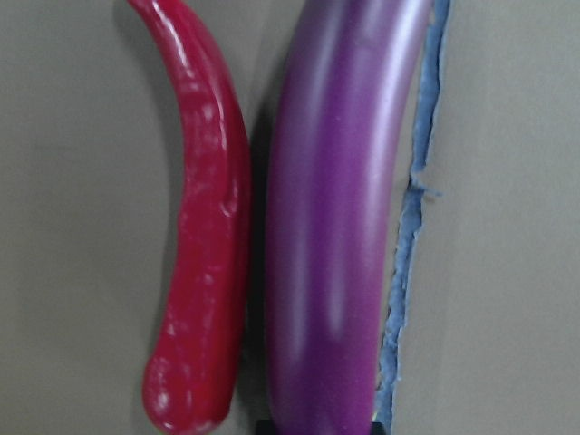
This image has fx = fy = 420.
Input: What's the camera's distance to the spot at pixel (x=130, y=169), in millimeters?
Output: That's 164 mm.
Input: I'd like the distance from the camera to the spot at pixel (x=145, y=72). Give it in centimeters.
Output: About 16.3 cm from the camera.
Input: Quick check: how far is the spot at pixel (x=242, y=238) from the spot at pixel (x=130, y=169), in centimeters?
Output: 5.7 cm or so.
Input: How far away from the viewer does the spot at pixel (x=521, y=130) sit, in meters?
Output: I'd estimate 0.167 m.
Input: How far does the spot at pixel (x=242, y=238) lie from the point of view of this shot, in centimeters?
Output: Estimated at 14.3 cm.
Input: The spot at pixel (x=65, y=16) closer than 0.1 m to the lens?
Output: no
